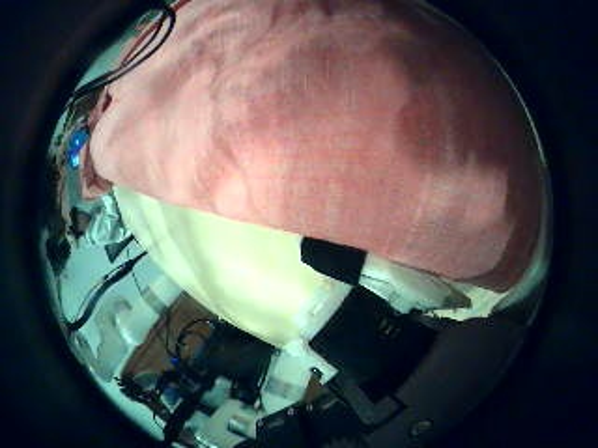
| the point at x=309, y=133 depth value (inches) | 1.5 |
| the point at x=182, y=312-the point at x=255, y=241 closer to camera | point at x=255, y=241 |
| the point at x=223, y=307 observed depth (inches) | 7.7 |
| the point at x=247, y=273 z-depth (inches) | 4.0 |
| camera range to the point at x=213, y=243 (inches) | 3.8 |
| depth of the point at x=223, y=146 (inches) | 1.9 |
